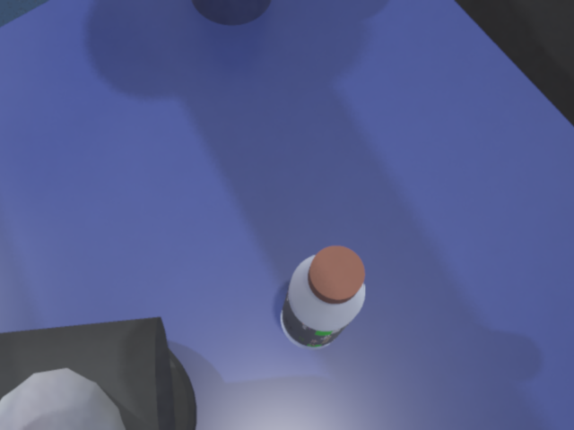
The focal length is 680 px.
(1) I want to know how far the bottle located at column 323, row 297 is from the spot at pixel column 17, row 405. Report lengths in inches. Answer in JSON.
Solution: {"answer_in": 6.3}
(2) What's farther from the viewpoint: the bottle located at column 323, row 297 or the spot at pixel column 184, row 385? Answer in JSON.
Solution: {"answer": "spot at pixel column 184, row 385"}
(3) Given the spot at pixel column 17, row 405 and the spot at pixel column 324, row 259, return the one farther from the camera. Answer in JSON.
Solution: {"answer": "spot at pixel column 324, row 259"}
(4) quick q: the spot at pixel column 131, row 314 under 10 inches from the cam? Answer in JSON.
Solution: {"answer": false}
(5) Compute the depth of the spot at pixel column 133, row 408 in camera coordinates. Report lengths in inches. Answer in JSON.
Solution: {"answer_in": 12.9}
